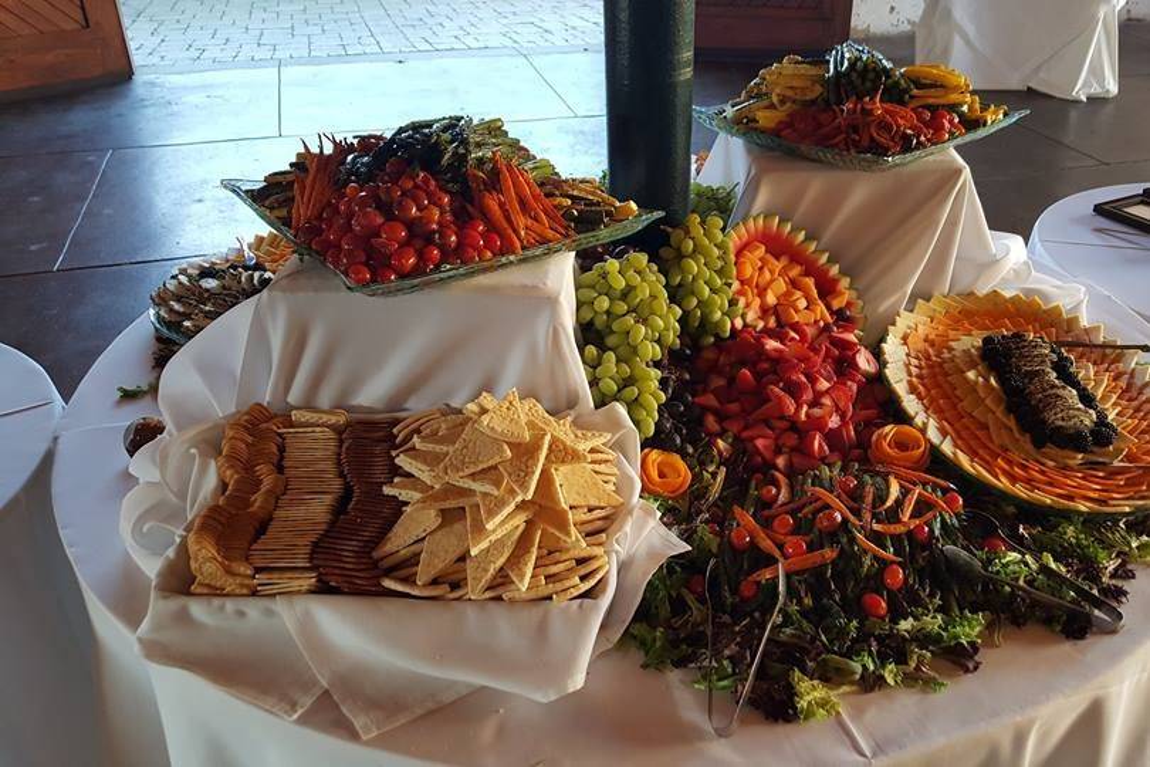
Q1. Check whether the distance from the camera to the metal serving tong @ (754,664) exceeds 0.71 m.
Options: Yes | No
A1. Yes

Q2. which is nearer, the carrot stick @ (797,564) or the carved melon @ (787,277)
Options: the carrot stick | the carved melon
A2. the carrot stick

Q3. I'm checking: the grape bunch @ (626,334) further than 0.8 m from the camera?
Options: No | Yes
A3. Yes

